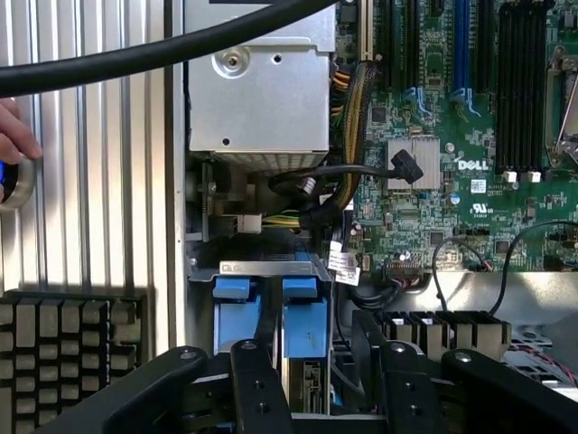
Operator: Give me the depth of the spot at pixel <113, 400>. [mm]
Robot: 79 mm
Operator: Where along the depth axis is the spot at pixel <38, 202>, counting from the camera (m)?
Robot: 0.329 m
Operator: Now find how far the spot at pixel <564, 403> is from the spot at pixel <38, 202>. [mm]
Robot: 392 mm
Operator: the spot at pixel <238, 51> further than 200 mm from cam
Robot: nope
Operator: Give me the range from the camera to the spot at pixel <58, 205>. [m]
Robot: 0.329 m
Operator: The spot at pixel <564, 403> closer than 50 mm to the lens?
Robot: nope
